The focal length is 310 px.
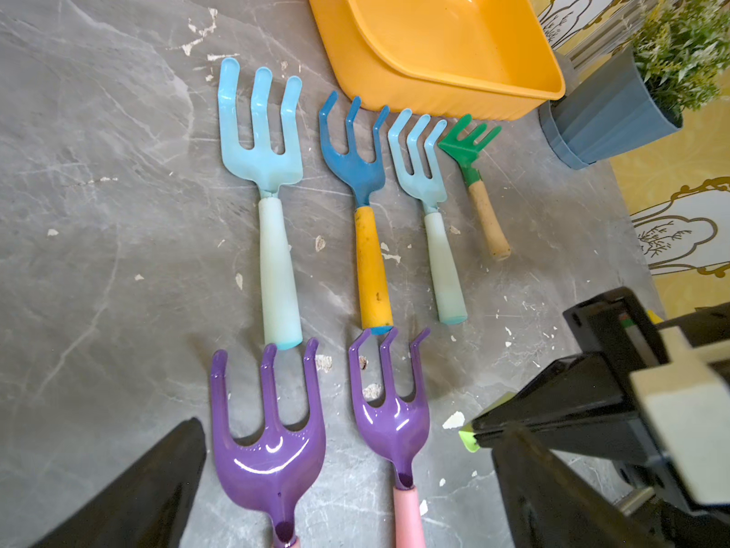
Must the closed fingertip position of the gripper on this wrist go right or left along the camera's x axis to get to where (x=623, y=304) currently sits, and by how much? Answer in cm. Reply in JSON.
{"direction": "right", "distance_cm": 13.0}

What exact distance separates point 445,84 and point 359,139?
0.319 feet

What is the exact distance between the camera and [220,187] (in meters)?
0.22

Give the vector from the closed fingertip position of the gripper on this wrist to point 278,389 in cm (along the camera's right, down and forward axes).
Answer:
(-5.4, 2.6, 11.3)

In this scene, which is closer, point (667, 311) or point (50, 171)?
point (50, 171)

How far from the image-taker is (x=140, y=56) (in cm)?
21.4

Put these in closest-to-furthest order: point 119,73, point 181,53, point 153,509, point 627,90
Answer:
point 153,509 < point 119,73 < point 181,53 < point 627,90

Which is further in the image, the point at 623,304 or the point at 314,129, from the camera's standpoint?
the point at 314,129

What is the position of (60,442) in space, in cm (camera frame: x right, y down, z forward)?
(-15.5, 8.0, 14.7)

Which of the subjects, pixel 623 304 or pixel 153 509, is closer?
pixel 153 509

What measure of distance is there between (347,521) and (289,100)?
0.31 metres

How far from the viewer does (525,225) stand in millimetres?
423

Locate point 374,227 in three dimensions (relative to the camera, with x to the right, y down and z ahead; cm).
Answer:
(0.8, -3.8, 26.9)

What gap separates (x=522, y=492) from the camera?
0.09 meters

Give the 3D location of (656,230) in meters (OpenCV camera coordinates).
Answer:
(0.559, -0.080, 0.629)

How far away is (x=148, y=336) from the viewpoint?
0.18 metres

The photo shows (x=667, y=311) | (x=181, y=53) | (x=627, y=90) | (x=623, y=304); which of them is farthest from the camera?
(x=667, y=311)

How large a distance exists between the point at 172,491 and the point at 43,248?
16.6 cm

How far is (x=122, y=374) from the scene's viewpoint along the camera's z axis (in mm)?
167

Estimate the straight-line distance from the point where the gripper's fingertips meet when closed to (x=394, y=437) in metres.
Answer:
0.16

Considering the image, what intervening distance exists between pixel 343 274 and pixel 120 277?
0.507 ft

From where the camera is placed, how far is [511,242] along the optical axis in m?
0.40

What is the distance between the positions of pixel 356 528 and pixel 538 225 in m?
0.40

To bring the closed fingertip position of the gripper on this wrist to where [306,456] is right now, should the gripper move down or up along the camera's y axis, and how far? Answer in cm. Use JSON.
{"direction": "down", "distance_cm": 6.4}

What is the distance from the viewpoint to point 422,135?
1.183 feet

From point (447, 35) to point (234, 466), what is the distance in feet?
1.74

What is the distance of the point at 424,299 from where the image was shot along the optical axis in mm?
299
